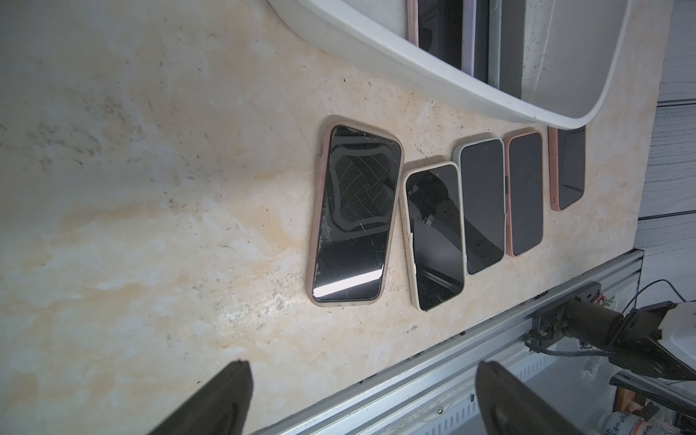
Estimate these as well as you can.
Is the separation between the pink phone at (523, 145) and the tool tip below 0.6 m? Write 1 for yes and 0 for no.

1

